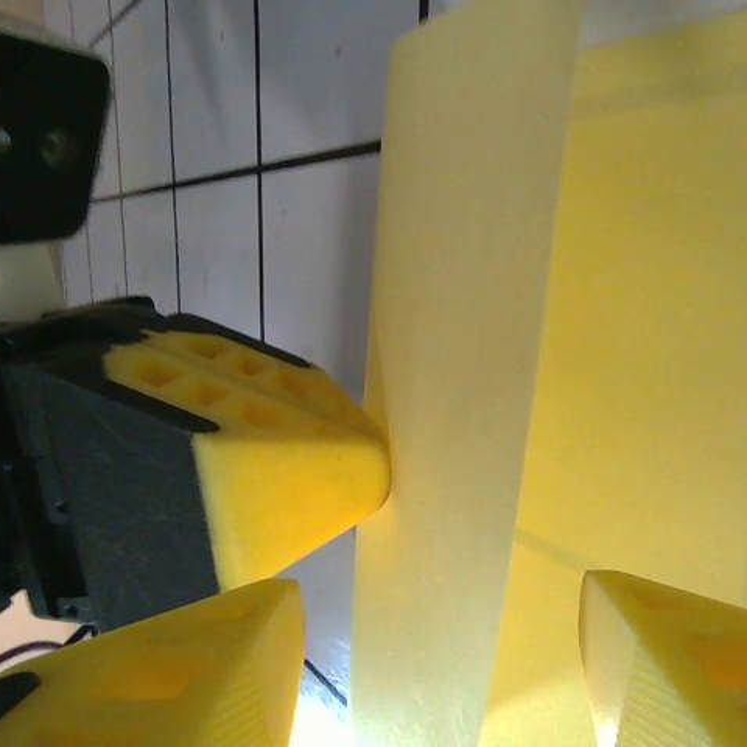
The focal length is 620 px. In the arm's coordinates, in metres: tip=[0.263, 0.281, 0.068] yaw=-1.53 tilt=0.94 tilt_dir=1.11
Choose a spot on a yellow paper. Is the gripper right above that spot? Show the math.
Yellow paper: pixel (710, 350)
Spot straight below the gripper: (642, 529)
Offset right in the picture ≈ 0.015 m
Offset up in the picture ≈ 0.037 m
Picture right, in the arm's axes = (cos(yaw), sin(yaw)) = (cos(-1.53), sin(-1.53)) = (0.041, -0.999)
Picture up, in the arm's axes = (-sin(yaw), cos(yaw)) = (0.999, 0.041)
Move = offset right · picture right + offset up · picture up = 0.015 · (0.041, -0.999) + 0.037 · (0.999, 0.041) = (0.038, -0.013) m
Goal = tip + move = (0.263, 0.281) + (0.038, -0.013) = (0.301, 0.268) m
Distance to move = √(0.038² + (-0.013)²) = 0.040 m
Lined up (within 0.02 m)? 0.040 ≥ 0.02, so no
